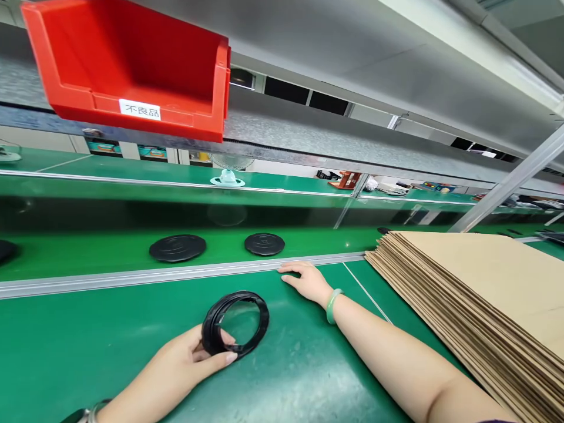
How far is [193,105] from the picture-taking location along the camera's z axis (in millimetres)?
334

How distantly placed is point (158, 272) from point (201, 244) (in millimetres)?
116

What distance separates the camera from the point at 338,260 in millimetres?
583

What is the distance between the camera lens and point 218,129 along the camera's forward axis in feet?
0.803

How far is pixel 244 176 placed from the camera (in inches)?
113.18

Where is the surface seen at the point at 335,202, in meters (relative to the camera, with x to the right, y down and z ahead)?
(0.441, -0.096, 1.467)

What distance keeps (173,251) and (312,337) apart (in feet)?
1.298

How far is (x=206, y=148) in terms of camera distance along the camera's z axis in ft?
0.924

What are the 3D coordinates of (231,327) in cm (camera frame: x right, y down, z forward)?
(-9.0, 27.7, 34.3)

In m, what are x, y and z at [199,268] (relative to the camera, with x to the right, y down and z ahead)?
(-0.195, 0.180, 0.459)

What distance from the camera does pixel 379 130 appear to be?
0.562m

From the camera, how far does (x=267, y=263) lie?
1.700ft

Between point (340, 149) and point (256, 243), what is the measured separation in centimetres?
40.0

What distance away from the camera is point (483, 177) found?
59.1cm

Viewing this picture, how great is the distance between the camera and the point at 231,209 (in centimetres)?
109.5
